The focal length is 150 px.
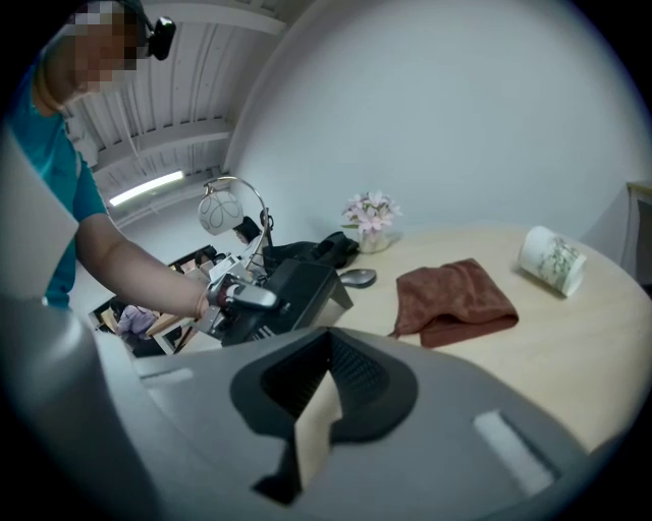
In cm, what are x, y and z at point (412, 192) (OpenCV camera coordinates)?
(51.7, -39.2, 84.3)

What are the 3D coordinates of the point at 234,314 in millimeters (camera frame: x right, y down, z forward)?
(-152, 95, 217)

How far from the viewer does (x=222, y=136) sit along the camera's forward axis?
5.632ft

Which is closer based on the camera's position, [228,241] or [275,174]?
[275,174]

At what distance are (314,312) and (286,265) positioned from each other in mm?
100

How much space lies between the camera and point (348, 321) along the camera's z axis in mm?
238

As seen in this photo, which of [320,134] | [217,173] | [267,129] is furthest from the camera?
[217,173]

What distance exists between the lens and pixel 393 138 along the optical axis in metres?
0.753

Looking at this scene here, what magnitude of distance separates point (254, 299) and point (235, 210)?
1.022 ft

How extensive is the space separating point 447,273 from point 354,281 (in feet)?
0.595

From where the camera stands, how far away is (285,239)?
2.159m

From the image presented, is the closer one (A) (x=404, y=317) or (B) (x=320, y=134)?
(A) (x=404, y=317)

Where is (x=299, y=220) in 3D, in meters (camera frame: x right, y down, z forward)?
(-0.344, -0.419, 1.749)

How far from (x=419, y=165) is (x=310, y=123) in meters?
0.949

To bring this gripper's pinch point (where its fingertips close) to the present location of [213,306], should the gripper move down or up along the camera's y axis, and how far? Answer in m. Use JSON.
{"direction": "down", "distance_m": 0.034}

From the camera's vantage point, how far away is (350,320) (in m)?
0.237

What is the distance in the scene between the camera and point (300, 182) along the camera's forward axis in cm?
145.4

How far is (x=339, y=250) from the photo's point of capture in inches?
16.45

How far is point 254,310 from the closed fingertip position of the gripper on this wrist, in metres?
0.147

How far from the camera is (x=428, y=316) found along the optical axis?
0.152 metres

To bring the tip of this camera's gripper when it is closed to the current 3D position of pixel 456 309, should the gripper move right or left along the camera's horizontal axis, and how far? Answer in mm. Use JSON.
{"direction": "right", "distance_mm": 151}

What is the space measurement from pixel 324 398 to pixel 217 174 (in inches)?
168.25

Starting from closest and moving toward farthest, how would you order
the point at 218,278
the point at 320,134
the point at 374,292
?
1. the point at 218,278
2. the point at 374,292
3. the point at 320,134

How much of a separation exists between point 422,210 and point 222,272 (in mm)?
1030

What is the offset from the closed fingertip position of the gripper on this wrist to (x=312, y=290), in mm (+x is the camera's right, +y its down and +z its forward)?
(-15, -6, 98)

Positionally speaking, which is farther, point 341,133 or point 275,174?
point 275,174

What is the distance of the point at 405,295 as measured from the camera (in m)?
0.221
